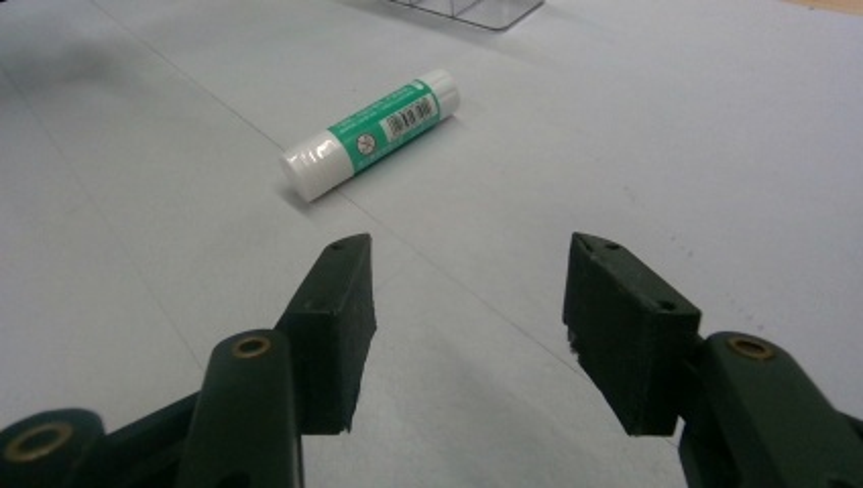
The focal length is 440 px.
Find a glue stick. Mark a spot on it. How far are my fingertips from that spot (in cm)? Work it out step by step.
Where the fingertips would meet: pixel (465, 277), depth ~ 11.2 cm
Glue stick: pixel (324, 159), depth ~ 20.2 cm
Forward = object depth - fingertip depth = 20.2 - 11.2 = 9.0 cm
Right of the fingertips ~ -5.7 cm
Down from the fingertips ~ -4.7 cm
Total distance = sqrt(forward**2 + right**2 + down**2) = sqrt(9.0**2 + (-5.7)**2 + (-4.7)**2) = 11.6 cm
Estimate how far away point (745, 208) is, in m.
0.18
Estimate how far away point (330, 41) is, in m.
0.32
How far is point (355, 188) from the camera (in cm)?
21.7
